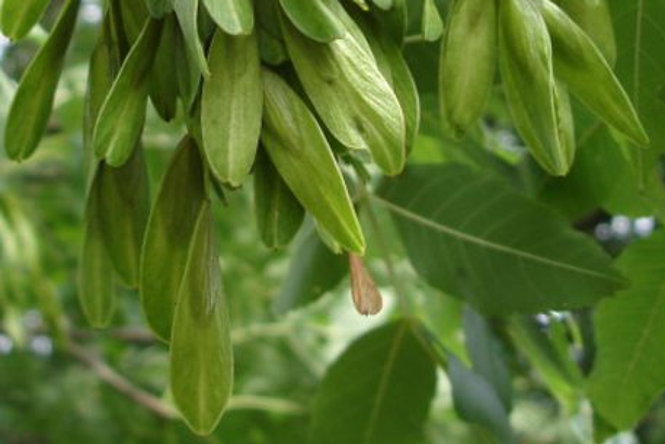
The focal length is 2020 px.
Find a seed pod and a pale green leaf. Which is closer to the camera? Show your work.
Seed pod: pixel (201, 335), depth ≈ 37.0 cm
Pale green leaf: pixel (651, 325), depth ≈ 47.8 cm
Comparison: 37.0 < 47.8
Closer: seed pod
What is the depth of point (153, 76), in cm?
38.2
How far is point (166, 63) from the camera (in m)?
0.378
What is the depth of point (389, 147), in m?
0.358
